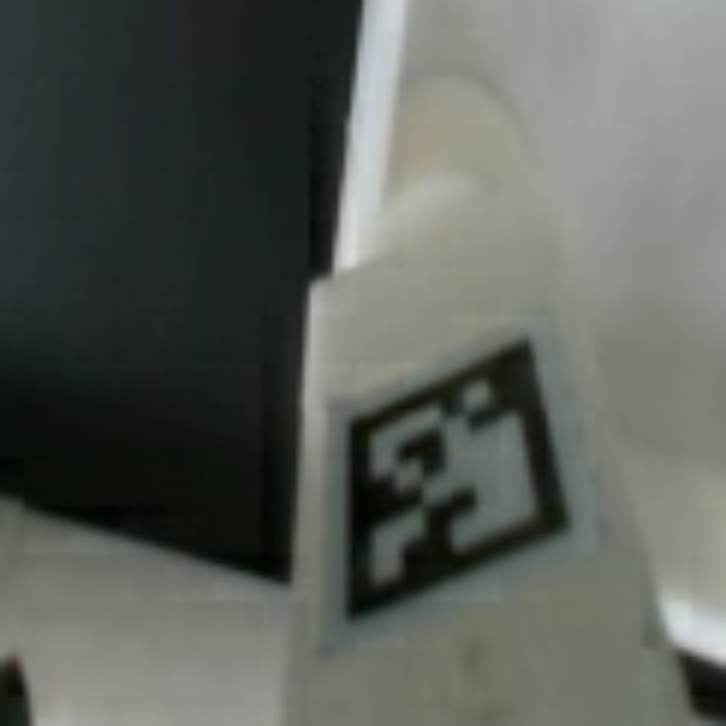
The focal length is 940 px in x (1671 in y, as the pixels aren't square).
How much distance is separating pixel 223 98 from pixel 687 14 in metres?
0.072

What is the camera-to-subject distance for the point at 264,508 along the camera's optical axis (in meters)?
0.168

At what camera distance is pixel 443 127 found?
0.441 feet

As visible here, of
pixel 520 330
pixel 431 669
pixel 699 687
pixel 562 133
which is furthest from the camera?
pixel 699 687

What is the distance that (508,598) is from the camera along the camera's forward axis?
7.8 centimetres

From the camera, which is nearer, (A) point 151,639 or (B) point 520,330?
(B) point 520,330

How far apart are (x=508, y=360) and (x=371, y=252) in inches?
1.03

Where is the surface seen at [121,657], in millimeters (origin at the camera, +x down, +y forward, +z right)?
(27, 158, -40)

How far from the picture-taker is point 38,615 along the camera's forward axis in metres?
0.160

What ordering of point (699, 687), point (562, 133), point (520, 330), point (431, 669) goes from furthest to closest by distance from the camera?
point (699, 687) > point (562, 133) > point (520, 330) > point (431, 669)

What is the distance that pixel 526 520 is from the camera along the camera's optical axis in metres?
0.083

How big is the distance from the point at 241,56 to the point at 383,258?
42 millimetres

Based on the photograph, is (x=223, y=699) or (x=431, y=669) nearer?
(x=431, y=669)

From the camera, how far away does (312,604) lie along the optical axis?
0.084 meters

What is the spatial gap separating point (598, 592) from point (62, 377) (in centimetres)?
11.1

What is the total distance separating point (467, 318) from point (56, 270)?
3.20 inches

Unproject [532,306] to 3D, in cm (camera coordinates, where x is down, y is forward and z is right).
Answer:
(-0.4, 10.3, 1.9)

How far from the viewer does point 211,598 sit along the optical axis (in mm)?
165

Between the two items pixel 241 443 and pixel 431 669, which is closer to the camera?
pixel 431 669

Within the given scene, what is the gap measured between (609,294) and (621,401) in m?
0.012

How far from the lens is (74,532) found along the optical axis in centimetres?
16.8

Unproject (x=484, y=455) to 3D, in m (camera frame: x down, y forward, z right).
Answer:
(0.005, 0.090, 0.012)

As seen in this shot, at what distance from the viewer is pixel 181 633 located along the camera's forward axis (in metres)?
0.161
